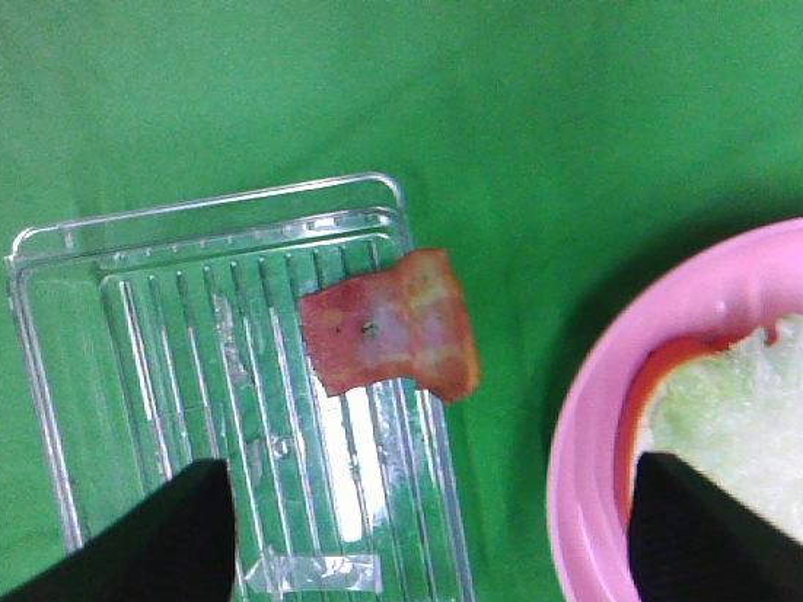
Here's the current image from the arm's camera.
You're trying to reach the reddish bacon strip at column 389, row 324. Move left or right?
Answer: The reddish bacon strip at column 389, row 324? left.
What distance along the pointing axis separates the jaws from the reddish bacon strip at column 389, row 324?
Answer: About 6.3 in.
